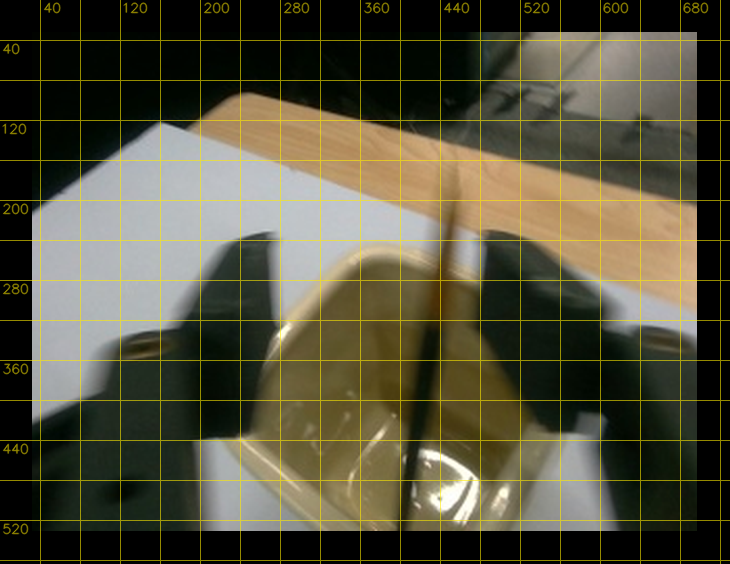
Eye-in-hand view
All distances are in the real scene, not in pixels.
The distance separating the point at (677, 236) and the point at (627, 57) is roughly 174.7 centimetres.
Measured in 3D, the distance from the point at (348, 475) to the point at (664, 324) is 17.4 centimetres.
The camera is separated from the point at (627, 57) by 166.3 centimetres.
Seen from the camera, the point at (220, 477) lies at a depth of 22.2 centimetres.
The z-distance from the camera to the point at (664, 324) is 23.3 centimetres.
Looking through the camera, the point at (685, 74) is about 153.5 centimetres away.
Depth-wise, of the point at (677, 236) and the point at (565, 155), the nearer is the point at (677, 236).
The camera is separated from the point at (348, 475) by 20.9 centimetres.
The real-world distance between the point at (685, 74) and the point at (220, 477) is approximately 190.5 centimetres.
